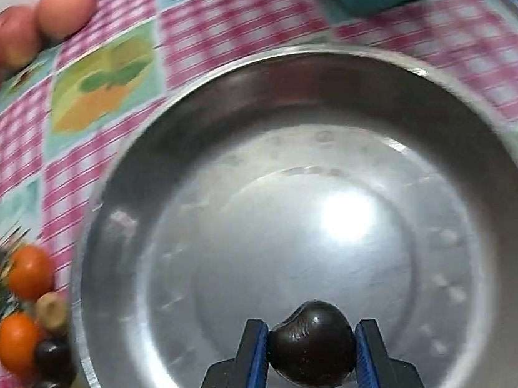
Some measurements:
Left/right direction to push the steel bowl seen at column 159, row 203 to the dark fruit seen at column 310, row 345: right.
Judged by distance to the camera, the steel bowl seen at column 159, row 203 versus the dark fruit seen at column 310, row 345 is farther.
In image terms, the vertical direction the steel bowl seen at column 159, row 203 must move to reach the dark fruit seen at column 310, row 345 is down.
